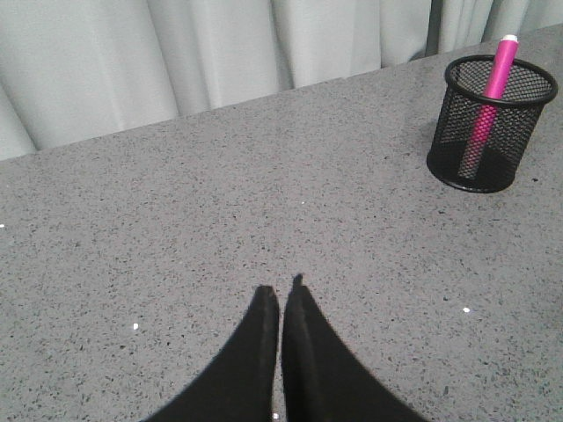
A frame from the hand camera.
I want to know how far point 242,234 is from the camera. 14.7 inches
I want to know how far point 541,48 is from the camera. 24.1 inches
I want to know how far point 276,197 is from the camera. 16.0 inches
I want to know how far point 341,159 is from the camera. 17.5 inches
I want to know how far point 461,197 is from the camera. 15.5 inches
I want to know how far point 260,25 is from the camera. 19.7 inches
